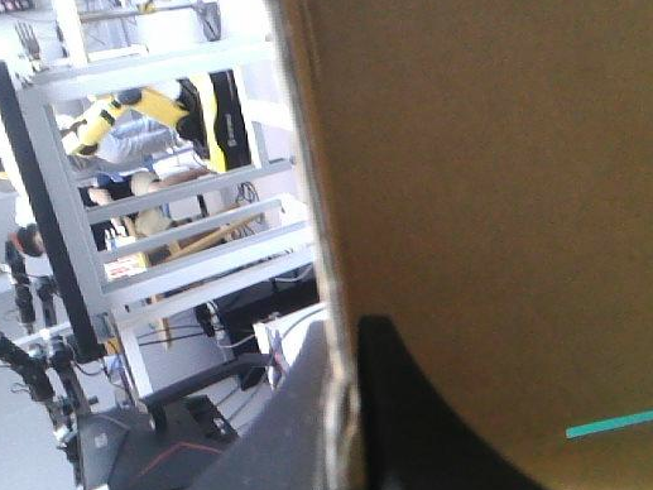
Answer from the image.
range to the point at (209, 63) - 1.8 m
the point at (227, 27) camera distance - 3.2 m
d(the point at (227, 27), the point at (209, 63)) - 1.6 m
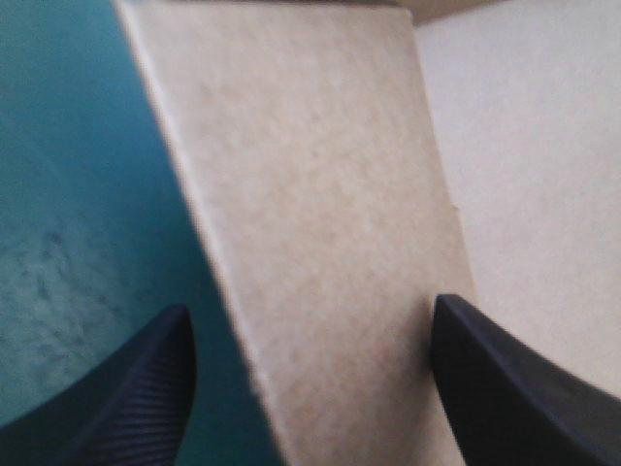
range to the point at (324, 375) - 0.1 m
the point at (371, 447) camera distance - 0.1 m
